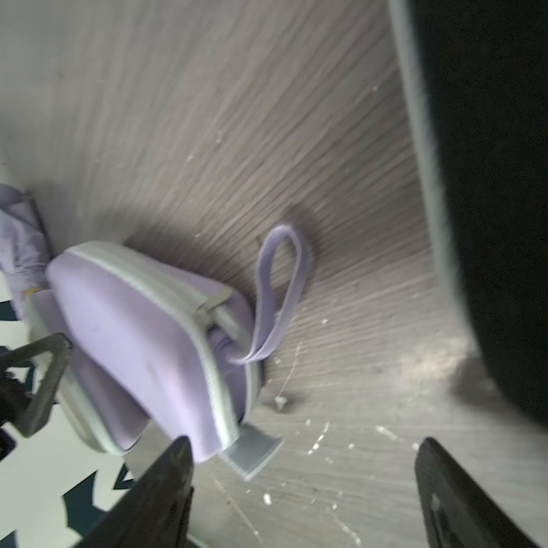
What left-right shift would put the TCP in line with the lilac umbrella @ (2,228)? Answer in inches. 13.5 in left.
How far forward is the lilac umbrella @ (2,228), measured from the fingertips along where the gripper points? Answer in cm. 25.5 cm.
